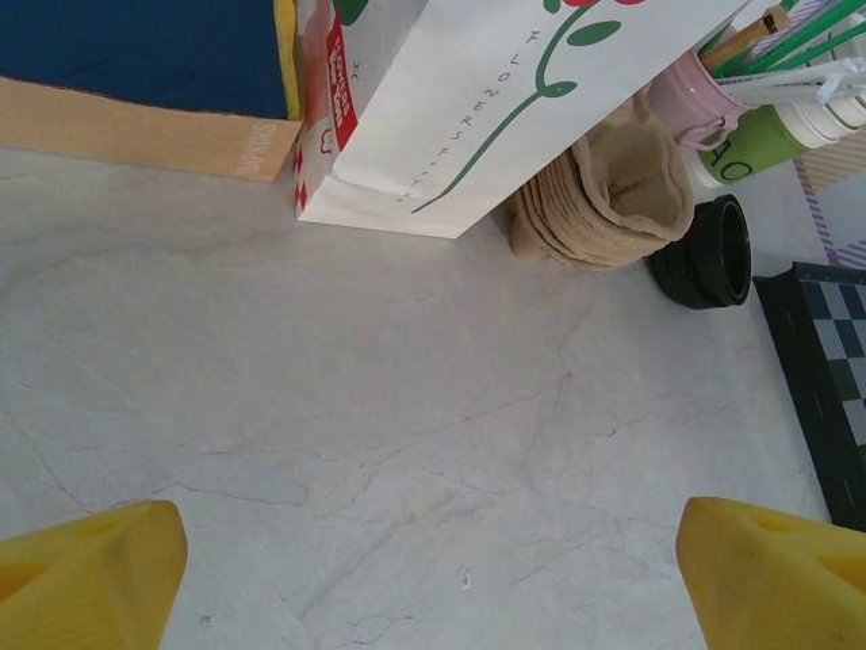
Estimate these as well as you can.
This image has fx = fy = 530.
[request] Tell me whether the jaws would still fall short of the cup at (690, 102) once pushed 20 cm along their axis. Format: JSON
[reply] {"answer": true}
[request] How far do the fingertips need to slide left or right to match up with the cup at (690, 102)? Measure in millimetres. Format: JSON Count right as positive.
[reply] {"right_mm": 199}
